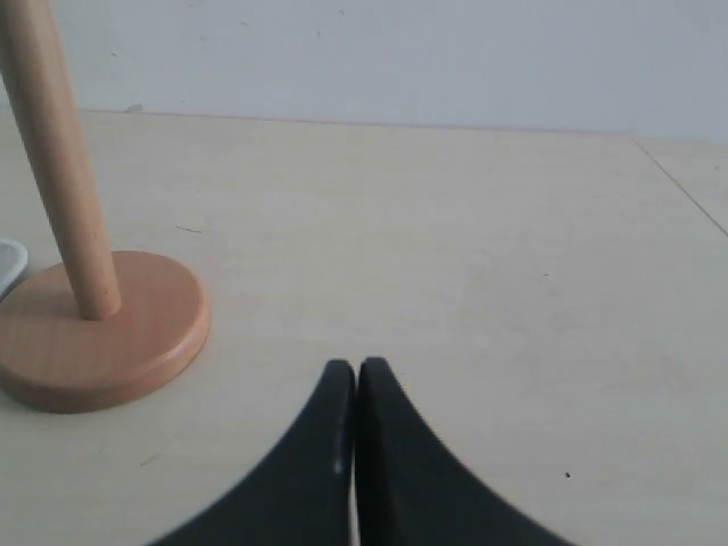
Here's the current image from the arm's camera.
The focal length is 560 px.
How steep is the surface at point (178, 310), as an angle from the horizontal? 3°
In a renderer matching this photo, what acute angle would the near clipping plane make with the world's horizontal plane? 53°
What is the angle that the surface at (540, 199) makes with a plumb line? 90°
